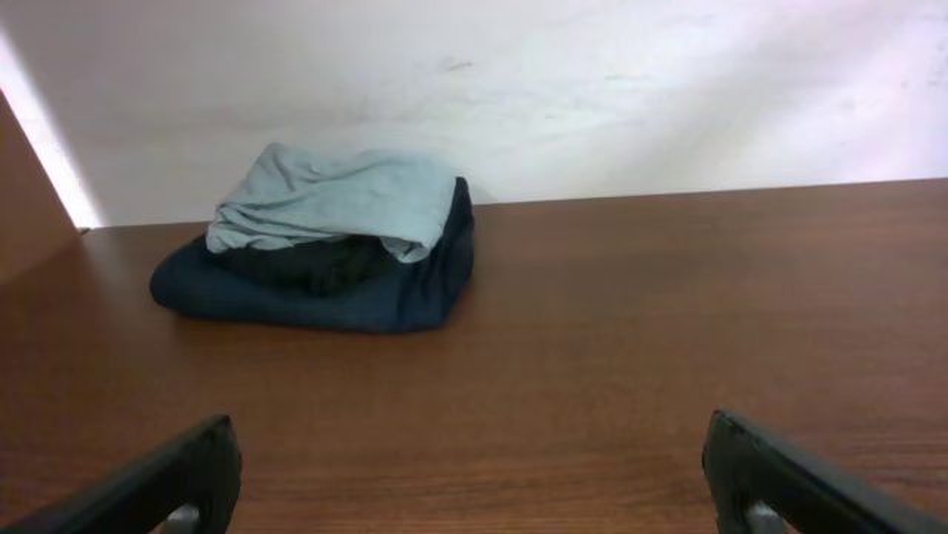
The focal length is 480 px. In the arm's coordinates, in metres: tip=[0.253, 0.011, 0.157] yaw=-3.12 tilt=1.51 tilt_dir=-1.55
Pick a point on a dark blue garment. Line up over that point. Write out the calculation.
Dark blue garment: pixel (403, 301)
Going straight down, the gripper lands: below the picture
Error right in the picture ~ -0.067 m
Error up in the picture ~ 0.266 m
Picture right, in the arm's axes = (cos(yaw), sin(yaw)) = (cos(-3.12), sin(-3.12)) = (-1.000, -0.022)
Picture up, in the arm's axes = (-sin(yaw), cos(yaw)) = (0.022, -1.000)
Move = error right * picture right + error up * picture up = -0.067 * (-1.000, -0.022) + 0.266 * (0.022, -1.000) = (0.073, -0.265) m
Goal = tip + move = (0.253, 0.011) + (0.073, -0.265) = (0.326, -0.254) m
Length of the move = sqrt(0.073**2 + (-0.265)**2) = 0.275 m
Lined up already (within 0.02 m)? 0.275 >= 0.02, so no
